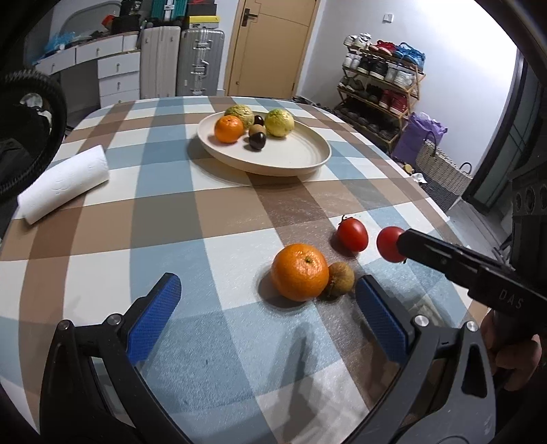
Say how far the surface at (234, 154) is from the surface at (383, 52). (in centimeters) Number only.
179.6
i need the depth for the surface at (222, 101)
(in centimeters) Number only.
51.8
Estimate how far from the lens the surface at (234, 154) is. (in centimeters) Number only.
30.2
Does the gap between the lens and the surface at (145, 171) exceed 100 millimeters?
yes
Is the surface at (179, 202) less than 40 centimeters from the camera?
yes
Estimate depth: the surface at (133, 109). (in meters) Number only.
0.407
